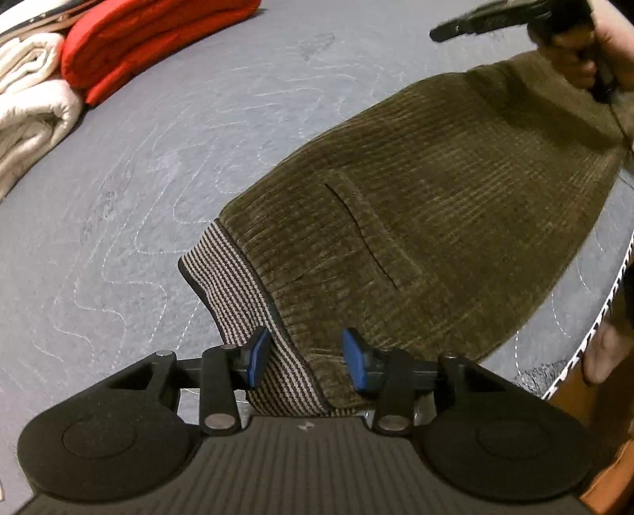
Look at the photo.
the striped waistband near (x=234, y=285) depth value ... 0.177 meters
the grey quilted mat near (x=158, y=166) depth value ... 0.358 meters
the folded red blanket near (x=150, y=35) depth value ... 0.530 meters
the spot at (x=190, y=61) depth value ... 0.545 meters
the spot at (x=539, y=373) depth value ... 0.169 meters
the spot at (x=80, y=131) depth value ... 0.528 meters
